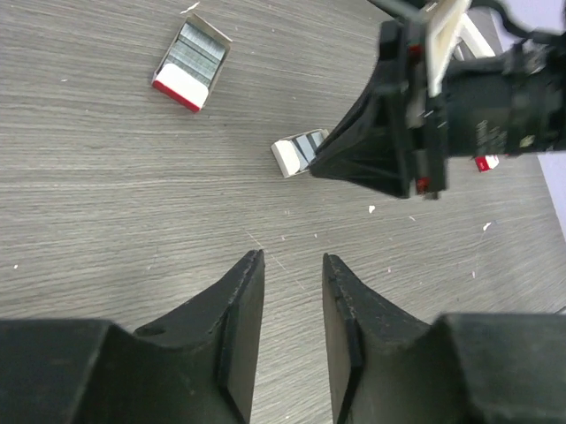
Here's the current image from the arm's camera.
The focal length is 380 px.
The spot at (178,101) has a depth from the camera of 27.7 centimeters.
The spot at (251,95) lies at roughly 32.6 centimeters from the camera.
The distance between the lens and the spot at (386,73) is 19.2 centimeters.
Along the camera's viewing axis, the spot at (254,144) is 31.4 centimeters out.
